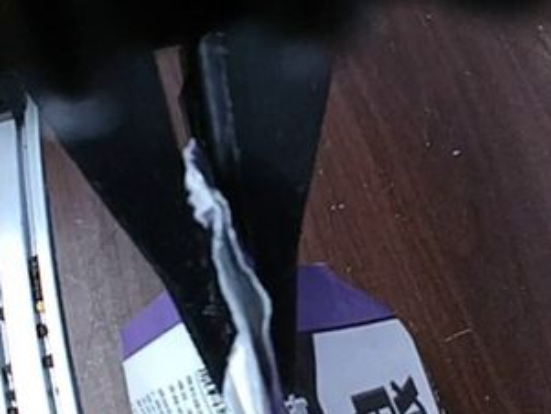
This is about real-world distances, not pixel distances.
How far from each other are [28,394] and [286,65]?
35.1 centimetres

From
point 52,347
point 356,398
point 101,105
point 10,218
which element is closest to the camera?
point 101,105

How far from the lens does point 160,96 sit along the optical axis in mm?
83

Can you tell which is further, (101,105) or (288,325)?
(288,325)

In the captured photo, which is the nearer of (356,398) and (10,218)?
(356,398)

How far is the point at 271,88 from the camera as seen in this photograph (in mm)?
87

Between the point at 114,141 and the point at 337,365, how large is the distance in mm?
87

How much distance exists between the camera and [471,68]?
0.457 meters

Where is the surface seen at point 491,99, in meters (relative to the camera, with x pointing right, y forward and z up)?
(0.164, 0.447, 0.080)

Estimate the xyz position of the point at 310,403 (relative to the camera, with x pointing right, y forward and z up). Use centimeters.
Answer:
(0.8, 13.5, -4.4)

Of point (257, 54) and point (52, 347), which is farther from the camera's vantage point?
point (52, 347)

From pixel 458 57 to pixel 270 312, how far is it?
1.343ft

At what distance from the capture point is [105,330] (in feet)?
1.251

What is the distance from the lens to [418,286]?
1.285 feet

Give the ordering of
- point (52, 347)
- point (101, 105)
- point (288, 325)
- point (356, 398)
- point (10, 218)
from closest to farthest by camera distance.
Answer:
1. point (101, 105)
2. point (288, 325)
3. point (356, 398)
4. point (52, 347)
5. point (10, 218)

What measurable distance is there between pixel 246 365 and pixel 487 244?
33.9 cm

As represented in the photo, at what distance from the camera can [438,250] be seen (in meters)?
0.402

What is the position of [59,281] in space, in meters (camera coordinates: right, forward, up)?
(-0.144, 0.398, -0.051)

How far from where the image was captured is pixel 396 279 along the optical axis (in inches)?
15.53

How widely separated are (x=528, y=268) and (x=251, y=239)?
348 millimetres

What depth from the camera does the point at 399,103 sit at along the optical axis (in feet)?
1.458

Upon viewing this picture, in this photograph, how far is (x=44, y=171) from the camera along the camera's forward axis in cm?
42.6

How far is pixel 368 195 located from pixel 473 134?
0.308ft
